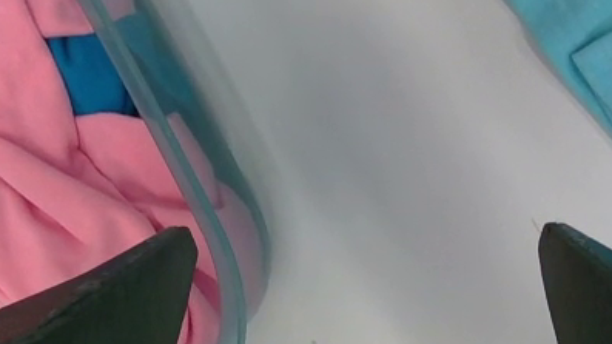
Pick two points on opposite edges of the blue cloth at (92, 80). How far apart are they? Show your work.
Actual span ≈ 3.9 cm
Endpoints: (76, 36), (105, 113)
Span in pixels = √((105 − 76)² + (113 − 36)²) = 82 px
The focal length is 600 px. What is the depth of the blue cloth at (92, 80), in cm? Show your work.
Distance from the camera = focal length × actual span / span in pixels = 600 × 3.9 / 82 = 28.5 cm
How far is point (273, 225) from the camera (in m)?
0.321
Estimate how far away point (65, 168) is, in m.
0.288
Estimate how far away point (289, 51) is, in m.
0.298
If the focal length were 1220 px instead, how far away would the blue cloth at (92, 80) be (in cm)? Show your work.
Distance from the camera = focal length × actual span / span in pixels = 1220 × 3.9 / 82 = 58.0 cm
